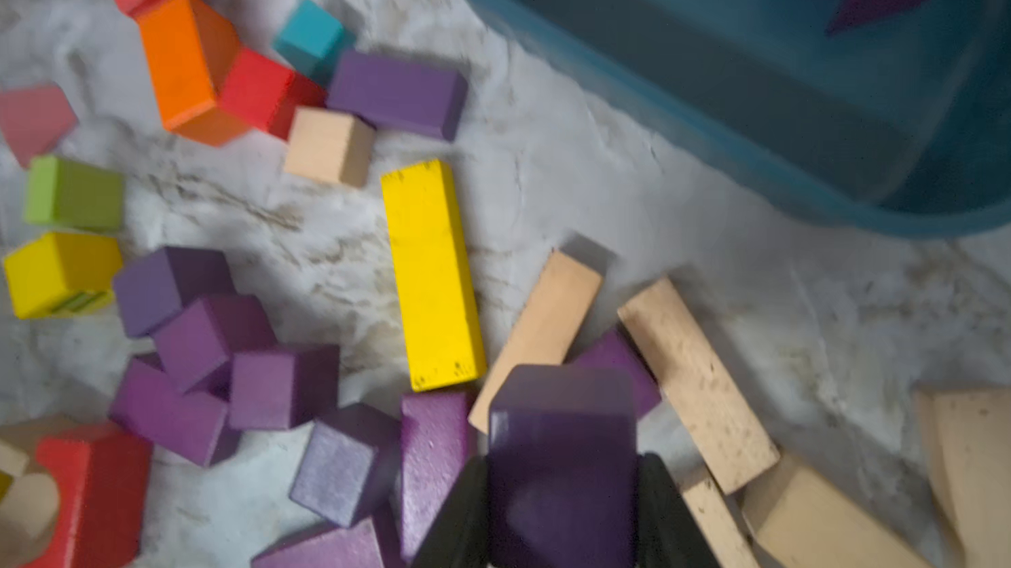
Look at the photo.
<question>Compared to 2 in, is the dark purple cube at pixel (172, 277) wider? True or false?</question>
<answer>false</answer>
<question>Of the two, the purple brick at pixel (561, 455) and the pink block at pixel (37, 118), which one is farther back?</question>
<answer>the pink block</answer>
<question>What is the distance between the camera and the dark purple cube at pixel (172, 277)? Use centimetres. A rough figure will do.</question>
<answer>20 cm</answer>
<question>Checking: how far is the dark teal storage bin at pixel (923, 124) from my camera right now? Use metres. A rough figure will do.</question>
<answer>0.19 m</answer>
